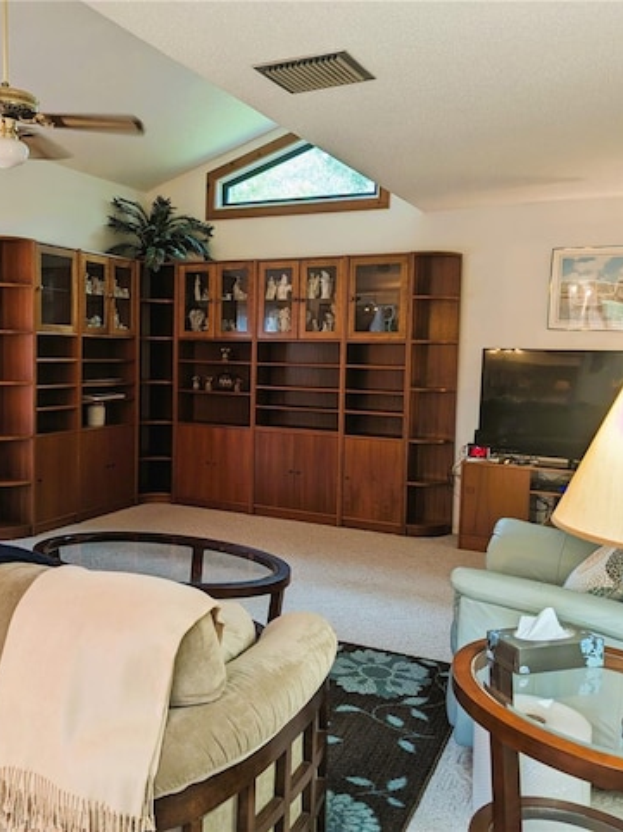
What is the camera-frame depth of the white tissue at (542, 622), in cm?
199.4
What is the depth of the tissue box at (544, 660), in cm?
192.9
